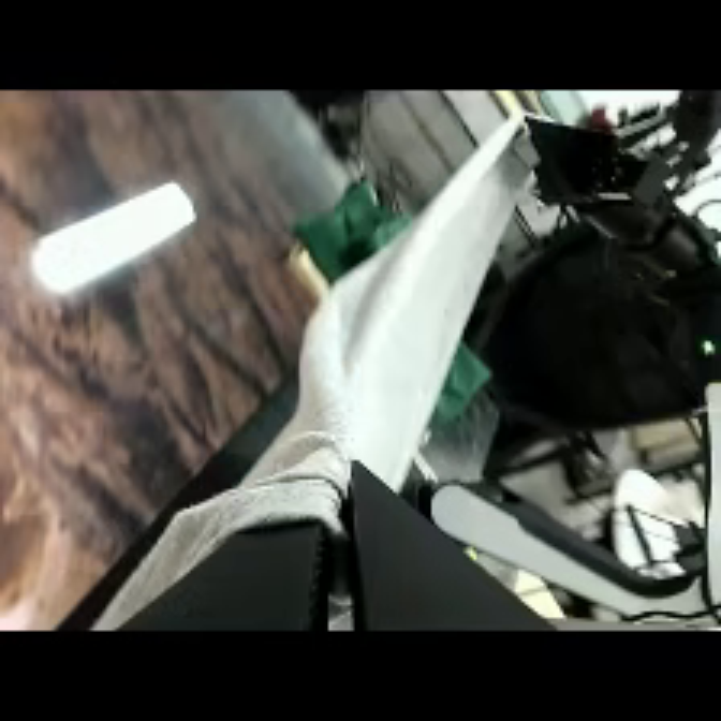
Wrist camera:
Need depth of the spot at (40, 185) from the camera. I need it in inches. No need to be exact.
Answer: about 29in
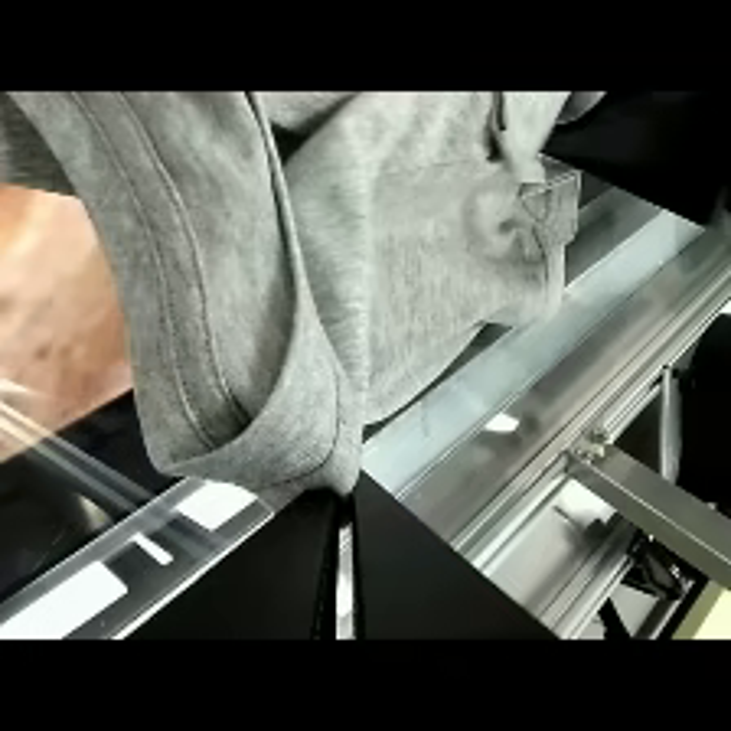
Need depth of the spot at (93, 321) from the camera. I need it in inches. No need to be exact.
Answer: about 10in
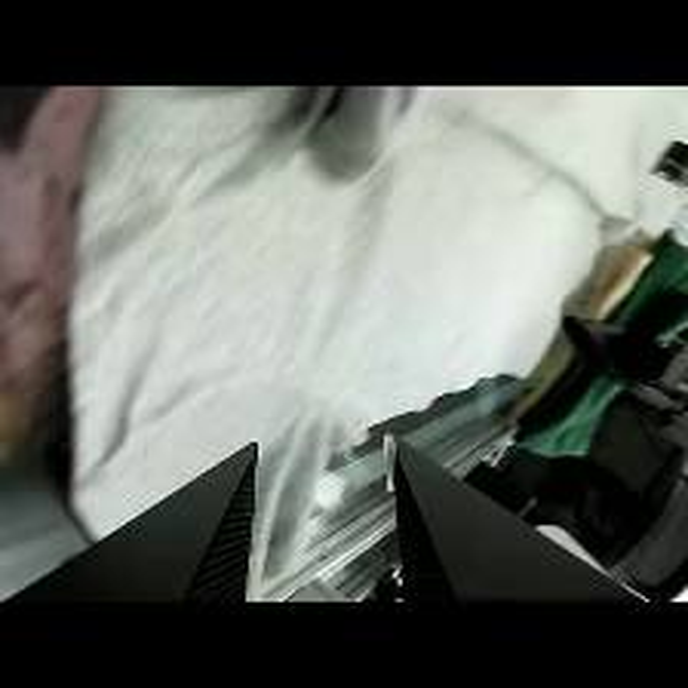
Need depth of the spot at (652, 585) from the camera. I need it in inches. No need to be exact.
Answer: about 64in
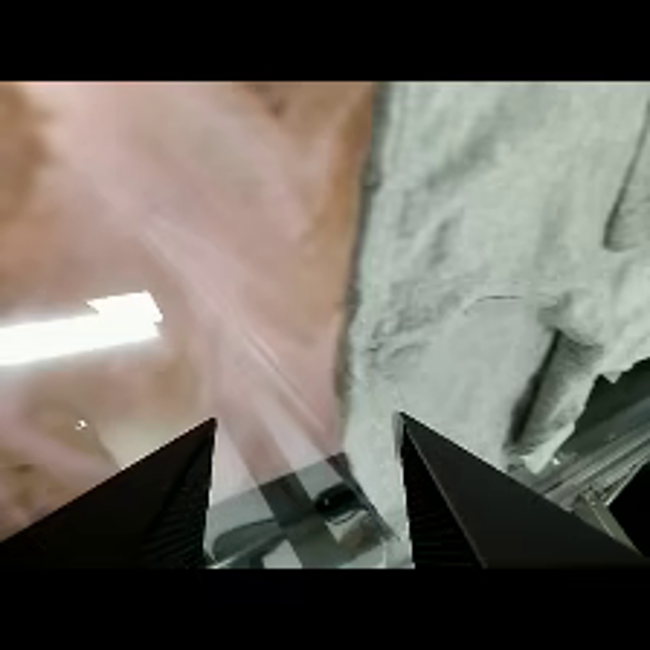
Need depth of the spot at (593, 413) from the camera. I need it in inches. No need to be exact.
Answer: about 21in
